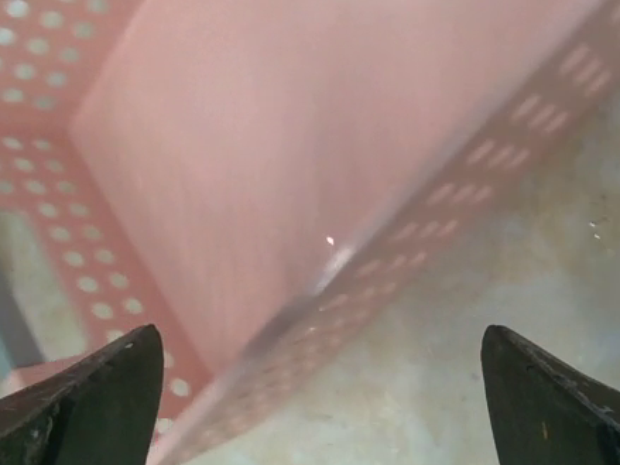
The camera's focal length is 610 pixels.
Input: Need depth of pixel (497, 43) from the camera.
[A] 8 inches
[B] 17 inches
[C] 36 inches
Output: [A]
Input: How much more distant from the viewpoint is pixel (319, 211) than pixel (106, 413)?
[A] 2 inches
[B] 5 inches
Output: [B]
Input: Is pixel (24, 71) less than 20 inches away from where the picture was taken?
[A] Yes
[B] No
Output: [A]
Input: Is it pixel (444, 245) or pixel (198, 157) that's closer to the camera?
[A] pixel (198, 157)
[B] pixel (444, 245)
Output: [B]
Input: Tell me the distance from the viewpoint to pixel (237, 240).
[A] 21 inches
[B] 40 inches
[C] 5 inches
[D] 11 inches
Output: [D]
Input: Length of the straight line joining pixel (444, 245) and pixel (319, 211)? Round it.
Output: 2 inches
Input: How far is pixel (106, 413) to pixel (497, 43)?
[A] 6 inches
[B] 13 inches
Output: [A]
